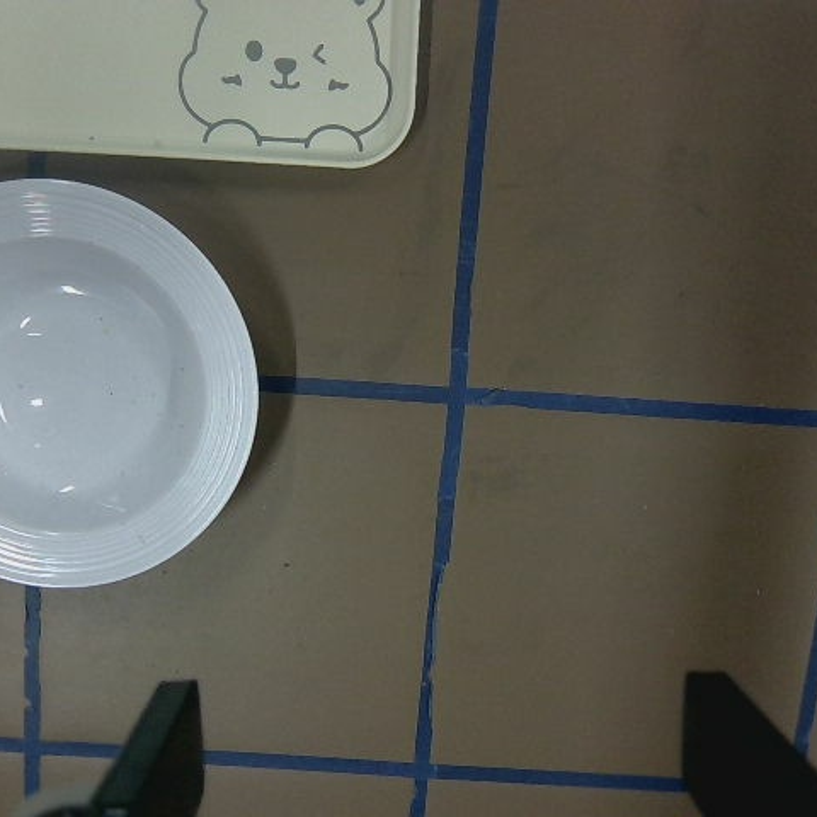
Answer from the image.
Right or left: which way to slide the gripper toward the plate at (51, 373)?
Answer: left
Vertically, in the gripper's view, how far is the plate at (51, 373) from the jaws' center line?
Answer: up: 4.5 cm
